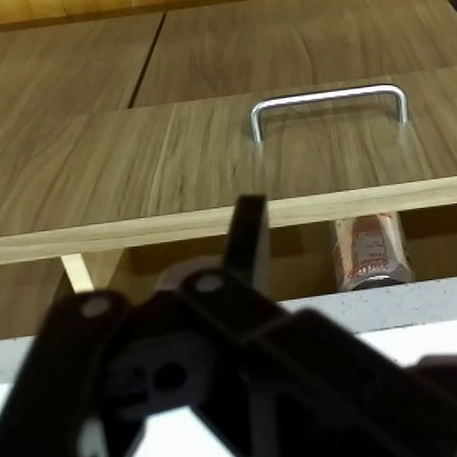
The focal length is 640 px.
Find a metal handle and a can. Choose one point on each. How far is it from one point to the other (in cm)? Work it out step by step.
Metal handle: at (370, 89), depth ≈ 44.6 cm
Can: at (370, 254), depth ≈ 44.4 cm
Gap in the image plane ≈ 11.5 cm
Depth gap = 44.6 - 44.4 = 0.2 cm
Total distance = √(gap in the image plane² + depth gap²) = √(11.5² + 0.2²) = 11.5 cm
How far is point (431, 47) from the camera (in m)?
0.806
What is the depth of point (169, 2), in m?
1.130
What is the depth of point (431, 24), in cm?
87.2
